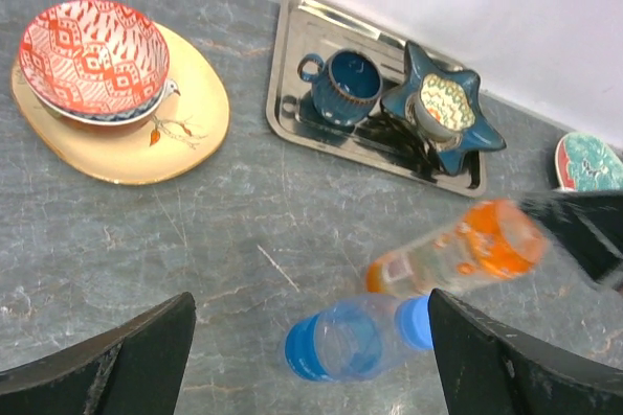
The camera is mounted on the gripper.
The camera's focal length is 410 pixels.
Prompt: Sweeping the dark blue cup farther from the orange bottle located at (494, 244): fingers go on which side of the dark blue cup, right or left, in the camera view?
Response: right

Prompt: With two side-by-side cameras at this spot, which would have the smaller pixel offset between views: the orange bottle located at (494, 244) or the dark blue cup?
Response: the dark blue cup

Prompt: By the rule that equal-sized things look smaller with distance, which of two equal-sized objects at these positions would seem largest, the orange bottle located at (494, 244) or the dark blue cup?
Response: the orange bottle

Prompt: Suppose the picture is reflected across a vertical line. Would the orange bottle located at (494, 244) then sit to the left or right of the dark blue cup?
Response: left

